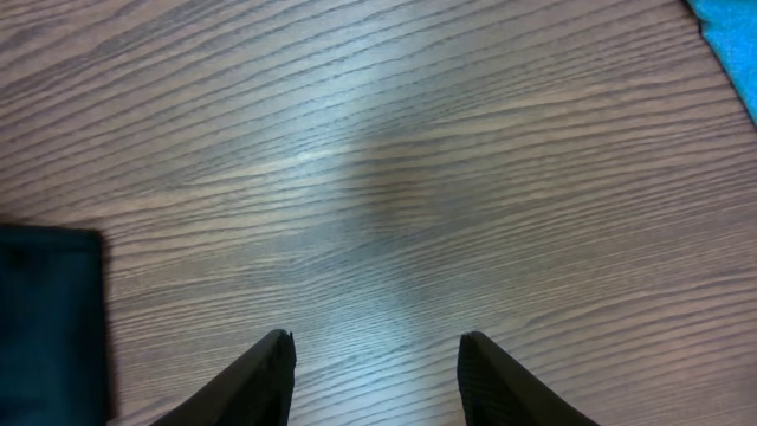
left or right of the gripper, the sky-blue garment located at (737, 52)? Right!
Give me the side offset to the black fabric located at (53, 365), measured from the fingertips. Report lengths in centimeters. Looks like 24.0 centimeters left.
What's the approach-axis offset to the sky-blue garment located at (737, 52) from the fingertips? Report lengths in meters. About 0.201 meters.
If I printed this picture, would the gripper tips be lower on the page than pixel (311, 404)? No.
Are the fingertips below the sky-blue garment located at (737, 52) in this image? Yes.
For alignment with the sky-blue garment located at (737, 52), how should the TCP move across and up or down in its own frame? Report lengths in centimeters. Move 23.6 centimeters right and 6.2 centimeters up.
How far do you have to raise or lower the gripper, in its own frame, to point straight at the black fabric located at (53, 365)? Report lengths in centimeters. Go 15.0 centimeters down.
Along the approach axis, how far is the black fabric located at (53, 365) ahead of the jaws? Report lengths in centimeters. Roughly 13.6 centimeters.
